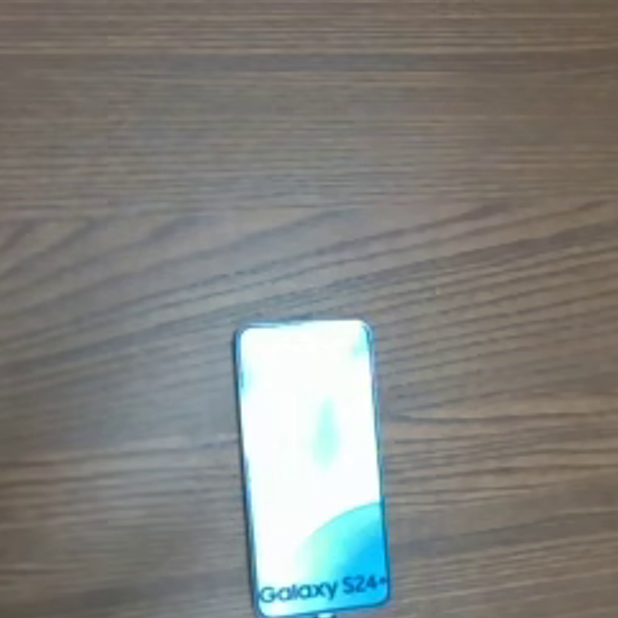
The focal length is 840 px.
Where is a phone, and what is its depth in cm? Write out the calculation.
Location: (306, 362)
Opposite edges: (302, 321), (323, 615)
Size in pixels = sqrt((323 - 302)^2 + (615 - 321)^2) = 295 px
Real size ≈ 15.9 cm
Distance from the camera = focal length * real size / size in pixels = 840 * 15.9 / 295 = 45.3 cm
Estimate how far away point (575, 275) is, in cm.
51.6
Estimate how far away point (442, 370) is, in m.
0.487
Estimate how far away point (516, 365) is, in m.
0.500
